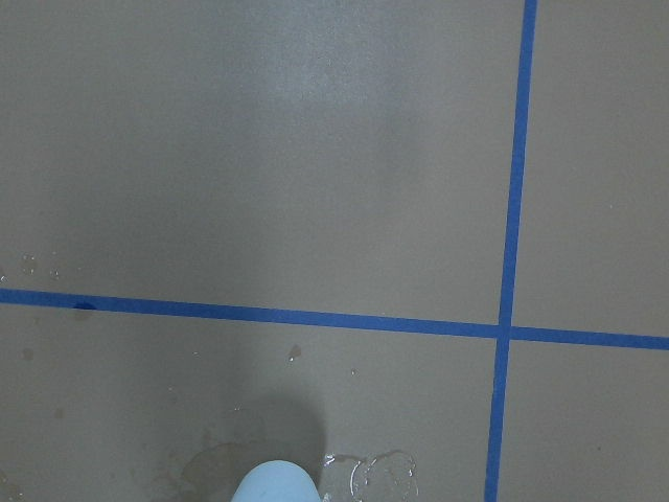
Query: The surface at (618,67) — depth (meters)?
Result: 0.37 m
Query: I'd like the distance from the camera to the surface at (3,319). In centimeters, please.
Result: 33 cm
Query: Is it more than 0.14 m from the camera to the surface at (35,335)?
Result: Yes
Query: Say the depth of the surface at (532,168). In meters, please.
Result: 0.37 m
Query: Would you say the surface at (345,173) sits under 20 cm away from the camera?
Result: No
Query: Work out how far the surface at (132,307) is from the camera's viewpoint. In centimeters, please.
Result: 34 cm
